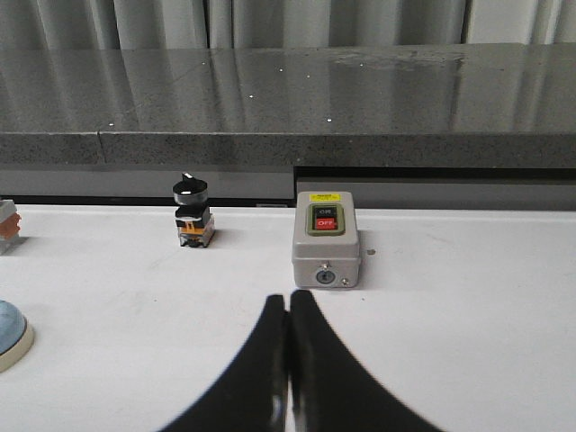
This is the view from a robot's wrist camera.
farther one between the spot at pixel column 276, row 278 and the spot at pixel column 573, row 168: The spot at pixel column 573, row 168
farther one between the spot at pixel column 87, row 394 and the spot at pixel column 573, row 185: The spot at pixel column 573, row 185
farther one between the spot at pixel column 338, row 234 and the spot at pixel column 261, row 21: The spot at pixel column 261, row 21
